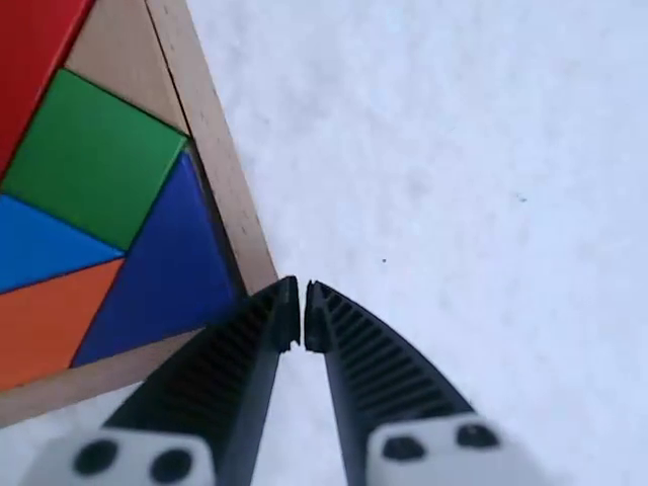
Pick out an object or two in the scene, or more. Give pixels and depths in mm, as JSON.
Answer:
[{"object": "tray", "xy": [218, 152], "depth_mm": 123}]

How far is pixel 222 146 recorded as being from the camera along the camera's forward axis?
123 mm

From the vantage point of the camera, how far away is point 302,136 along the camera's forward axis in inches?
5.37

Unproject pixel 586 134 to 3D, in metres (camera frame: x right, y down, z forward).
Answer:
(0.080, -0.035, 0.146)

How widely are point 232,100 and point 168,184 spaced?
32mm

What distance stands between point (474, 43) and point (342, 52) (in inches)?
1.61

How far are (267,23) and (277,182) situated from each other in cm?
4.6

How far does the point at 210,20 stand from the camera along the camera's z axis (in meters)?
0.132

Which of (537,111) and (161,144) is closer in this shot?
(161,144)

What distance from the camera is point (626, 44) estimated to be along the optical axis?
14.6 cm

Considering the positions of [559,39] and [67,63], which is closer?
[67,63]

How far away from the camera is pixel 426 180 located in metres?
0.141

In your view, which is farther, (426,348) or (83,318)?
(426,348)

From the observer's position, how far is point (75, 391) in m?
0.124

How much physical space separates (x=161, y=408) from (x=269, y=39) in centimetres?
10.3

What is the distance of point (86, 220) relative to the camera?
0.392 ft

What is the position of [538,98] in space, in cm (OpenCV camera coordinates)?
(6.4, -4.5, 14.4)

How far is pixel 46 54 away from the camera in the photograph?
0.114 metres
